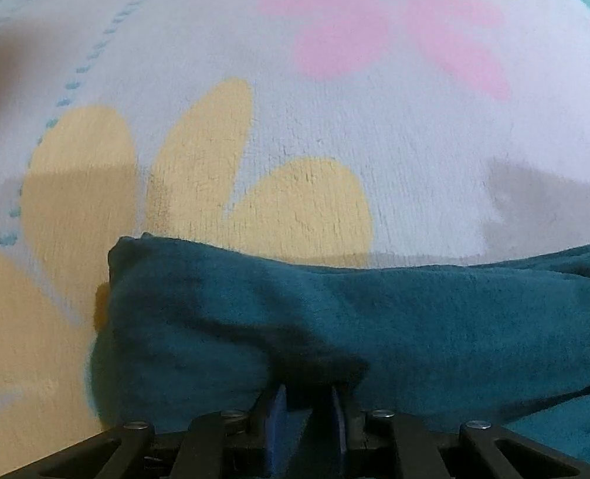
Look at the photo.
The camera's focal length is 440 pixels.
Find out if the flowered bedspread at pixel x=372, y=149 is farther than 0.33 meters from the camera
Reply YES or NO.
NO

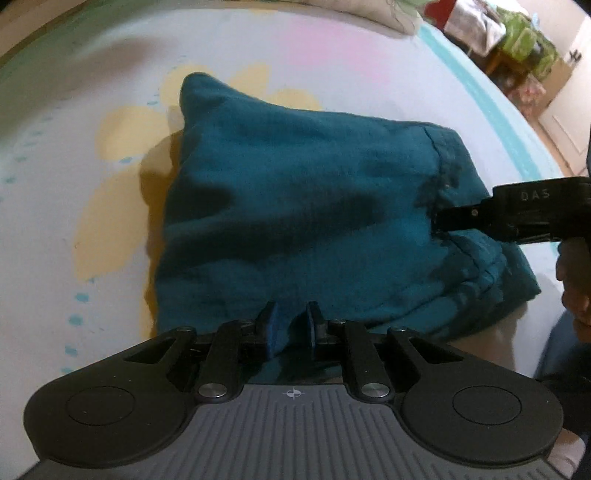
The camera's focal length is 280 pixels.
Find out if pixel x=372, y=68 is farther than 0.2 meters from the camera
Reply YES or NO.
YES

